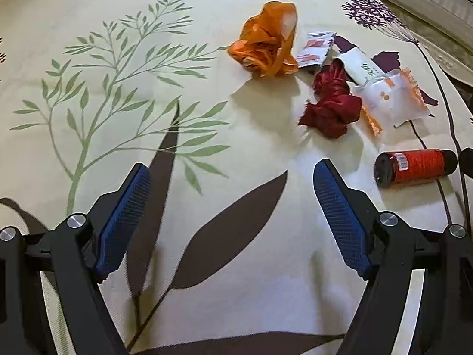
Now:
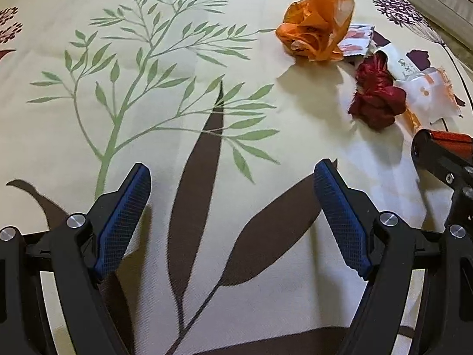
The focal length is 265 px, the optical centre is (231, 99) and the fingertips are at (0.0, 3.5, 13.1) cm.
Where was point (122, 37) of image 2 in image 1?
[92, 64]
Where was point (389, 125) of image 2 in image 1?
[344, 133]
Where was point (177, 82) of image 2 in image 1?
[138, 105]
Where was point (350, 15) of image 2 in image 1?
[293, 29]
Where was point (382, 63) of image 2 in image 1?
[338, 72]
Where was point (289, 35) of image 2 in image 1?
[238, 53]
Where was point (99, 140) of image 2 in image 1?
[70, 162]
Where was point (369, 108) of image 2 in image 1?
[320, 118]
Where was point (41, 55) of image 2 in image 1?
[22, 85]
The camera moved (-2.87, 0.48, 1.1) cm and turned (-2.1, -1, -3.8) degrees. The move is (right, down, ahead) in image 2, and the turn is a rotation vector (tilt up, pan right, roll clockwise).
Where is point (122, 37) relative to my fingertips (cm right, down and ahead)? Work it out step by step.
In image 1: (92, 64)
Lens distortion: too large to triangulate
Depth by eye ≈ 20.8 cm
Right of the camera ≈ -9.3 cm
Down from the camera ≈ -5.3 cm
From the fingertips = (right, down, depth) - fingertips = (-9.3, -5.3, 20.8) - (0.0, 3.5, 13.1) = (-9.3, -8.8, 7.7) cm
Between the fingers? no
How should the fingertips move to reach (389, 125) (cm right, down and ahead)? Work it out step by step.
In image 1: (344, 133)
Lens distortion: too large to triangulate
Depth by eye ≈ 15.5 cm
Right of the camera ≈ 10.7 cm
Down from the camera ≈ 1.8 cm
From the fingertips = (right, down, depth) - fingertips = (10.7, 1.8, 15.5) - (0.0, 3.5, 13.1) = (10.7, -1.7, 2.4) cm
Between the fingers? no
